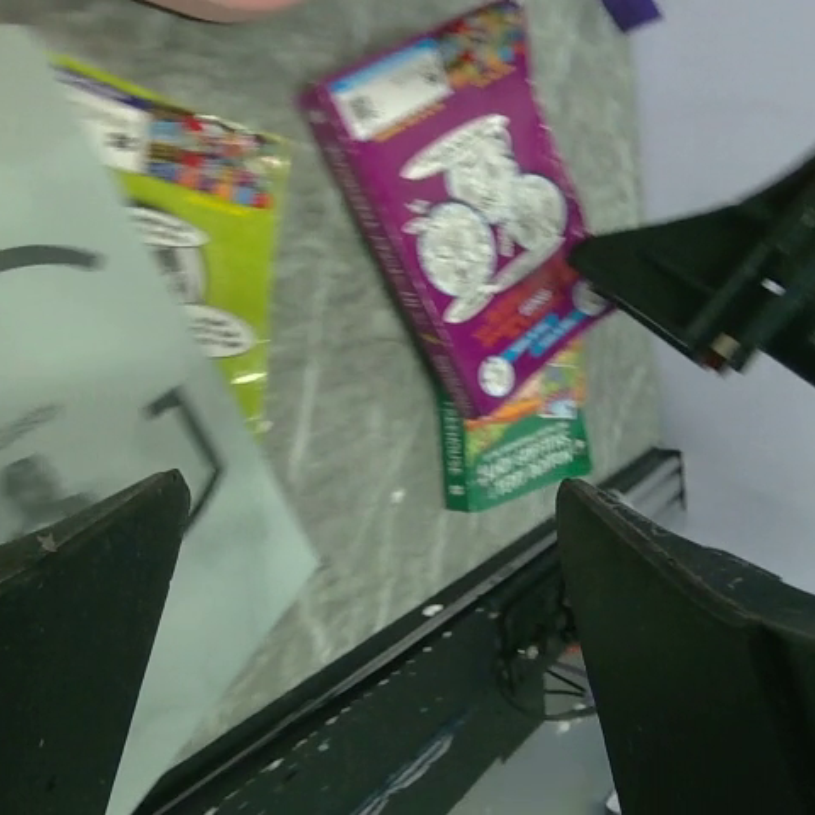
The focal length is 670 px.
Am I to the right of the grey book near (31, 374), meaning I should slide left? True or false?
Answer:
true
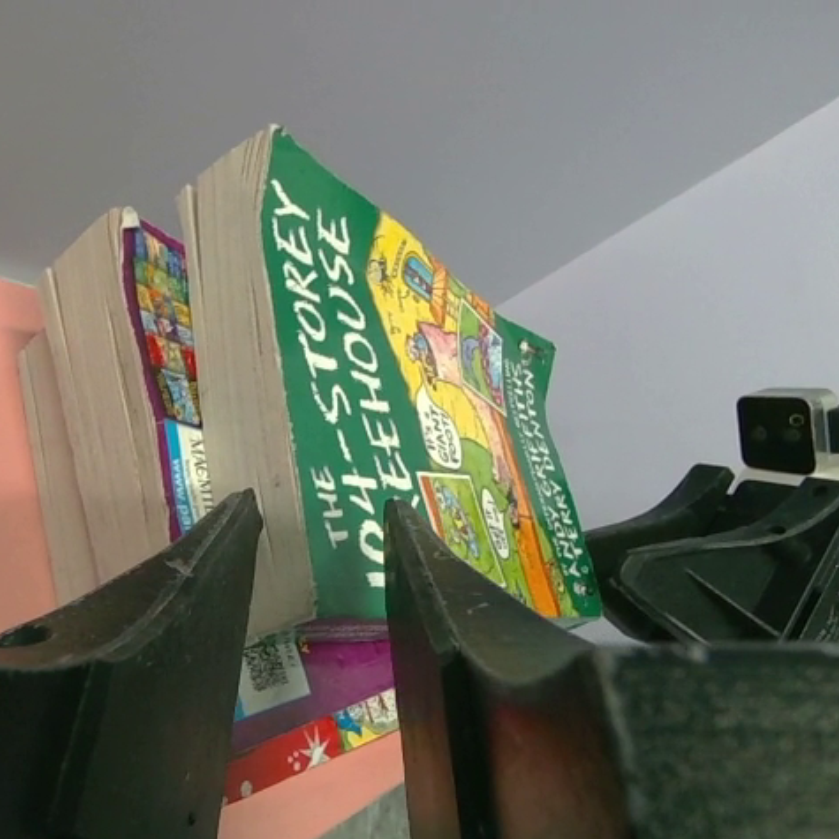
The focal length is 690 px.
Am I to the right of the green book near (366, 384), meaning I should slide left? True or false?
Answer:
false
